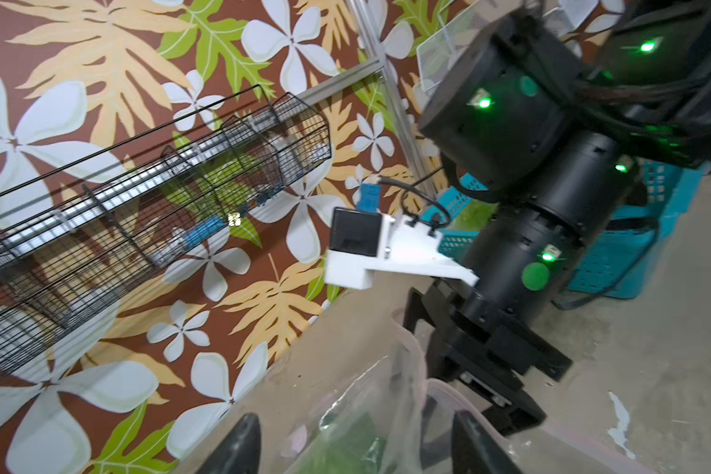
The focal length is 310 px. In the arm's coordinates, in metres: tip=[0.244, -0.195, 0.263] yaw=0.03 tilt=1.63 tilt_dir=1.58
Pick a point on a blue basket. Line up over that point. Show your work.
Blue basket: at (624, 242)
Spot straight below the gripper: below the picture
Error right in the picture ≈ 0.238 m
Error up in the picture ≈ 0.240 m
Picture right, in the arm's axes = (cos(yaw), sin(yaw)) = (cos(0.03), sin(0.03)) = (1.000, 0.030)
Picture up, in the arm's axes = (-sin(yaw), cos(yaw)) = (-0.030, 1.000)
Move = error right × picture right + error up × picture up = 0.238 × (1.000, 0.030) + 0.240 × (-0.030, 1.000) = (0.231, 0.247) m
Target = tip + move = (0.244, -0.195) + (0.231, 0.247) = (0.475, 0.052) m
Distance to move = √(0.231² + 0.247²) = 0.338 m
Lined up before moving (within 0.02 m)? 0.338 ≥ 0.02, so no
